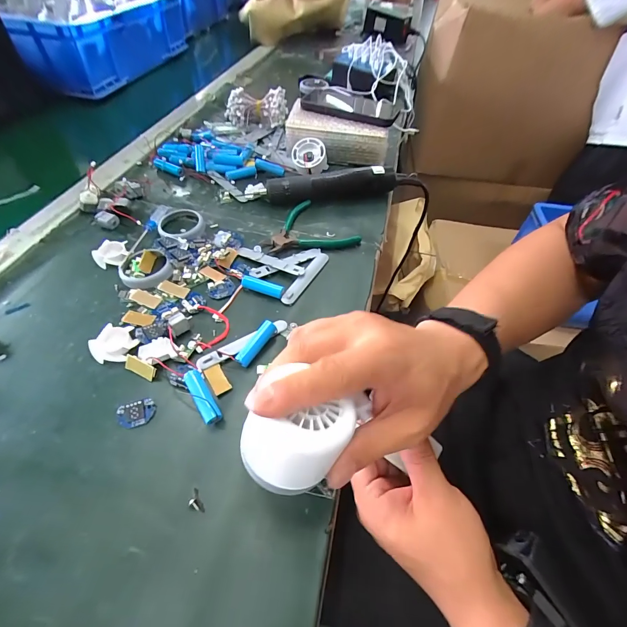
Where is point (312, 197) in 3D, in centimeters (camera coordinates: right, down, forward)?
(-0.2, -16.9, 48.6)

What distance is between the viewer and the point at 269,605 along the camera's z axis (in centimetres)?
21.2

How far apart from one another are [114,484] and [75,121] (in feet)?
2.323

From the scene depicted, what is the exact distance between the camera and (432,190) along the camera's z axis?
3.745ft

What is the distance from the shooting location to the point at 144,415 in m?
0.281

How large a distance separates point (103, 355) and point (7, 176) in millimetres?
508

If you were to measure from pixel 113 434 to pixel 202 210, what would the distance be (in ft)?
1.023

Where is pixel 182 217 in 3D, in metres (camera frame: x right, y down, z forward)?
(-0.177, -0.130, 0.450)

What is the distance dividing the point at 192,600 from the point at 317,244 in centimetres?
35.5

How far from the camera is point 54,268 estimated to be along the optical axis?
1.246 feet

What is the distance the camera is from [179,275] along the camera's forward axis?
0.384m

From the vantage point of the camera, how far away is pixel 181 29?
0.822 meters

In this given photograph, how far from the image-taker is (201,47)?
2.832 ft

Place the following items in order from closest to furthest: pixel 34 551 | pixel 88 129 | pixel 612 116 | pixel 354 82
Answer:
pixel 34 551
pixel 88 129
pixel 354 82
pixel 612 116

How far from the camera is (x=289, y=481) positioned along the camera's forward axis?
18.5cm

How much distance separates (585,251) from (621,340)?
0.280ft

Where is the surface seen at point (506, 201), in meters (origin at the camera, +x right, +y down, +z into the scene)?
(0.682, -0.397, 1.175)

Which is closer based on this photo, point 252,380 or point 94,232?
point 252,380

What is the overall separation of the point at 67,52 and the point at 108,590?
2.552 feet

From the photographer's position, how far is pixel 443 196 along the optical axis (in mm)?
1157

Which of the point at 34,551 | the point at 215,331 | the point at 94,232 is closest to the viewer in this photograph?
the point at 34,551

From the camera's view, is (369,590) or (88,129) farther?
(88,129)

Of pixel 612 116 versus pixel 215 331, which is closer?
pixel 215 331
